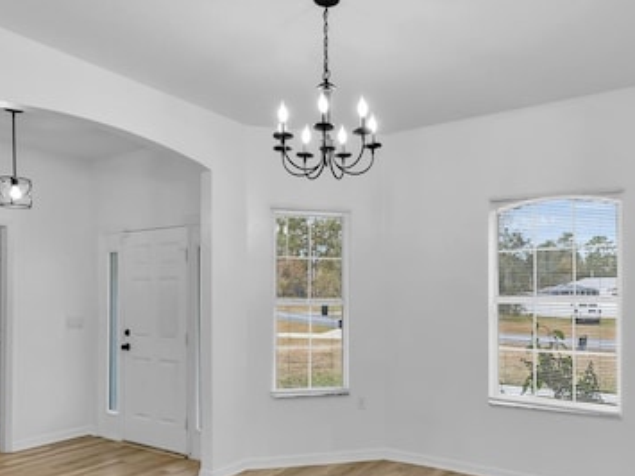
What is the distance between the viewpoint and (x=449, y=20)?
2928 mm

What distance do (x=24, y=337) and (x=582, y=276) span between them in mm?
4954

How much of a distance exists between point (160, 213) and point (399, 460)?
3197 millimetres

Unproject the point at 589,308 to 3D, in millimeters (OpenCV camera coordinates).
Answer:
(1982, 514, 3840)

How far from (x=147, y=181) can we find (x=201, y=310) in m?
1.68

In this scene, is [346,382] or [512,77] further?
[346,382]

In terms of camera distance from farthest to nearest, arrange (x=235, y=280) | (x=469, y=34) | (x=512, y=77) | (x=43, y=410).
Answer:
(x=43, y=410) > (x=235, y=280) > (x=512, y=77) > (x=469, y=34)

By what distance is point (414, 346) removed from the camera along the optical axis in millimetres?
4595

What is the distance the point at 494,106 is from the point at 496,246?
42.0 inches

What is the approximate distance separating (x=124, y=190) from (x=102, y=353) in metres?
1.69

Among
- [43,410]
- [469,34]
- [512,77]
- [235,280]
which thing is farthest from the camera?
[43,410]

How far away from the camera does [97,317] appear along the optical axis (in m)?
5.89

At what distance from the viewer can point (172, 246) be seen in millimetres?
5286

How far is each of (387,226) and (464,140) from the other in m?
0.96

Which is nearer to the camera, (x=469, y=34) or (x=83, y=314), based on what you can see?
(x=469, y=34)

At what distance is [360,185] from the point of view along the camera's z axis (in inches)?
192

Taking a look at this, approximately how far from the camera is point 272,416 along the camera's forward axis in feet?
14.9

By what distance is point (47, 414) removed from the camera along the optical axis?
5.41 metres

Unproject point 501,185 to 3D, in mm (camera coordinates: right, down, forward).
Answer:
(1442, -404, 4247)

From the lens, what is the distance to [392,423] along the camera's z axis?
465cm

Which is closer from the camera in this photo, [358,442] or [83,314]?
[358,442]

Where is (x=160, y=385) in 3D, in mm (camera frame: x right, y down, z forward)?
(-1476, 1405, 5204)

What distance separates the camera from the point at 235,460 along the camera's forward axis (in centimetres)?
434
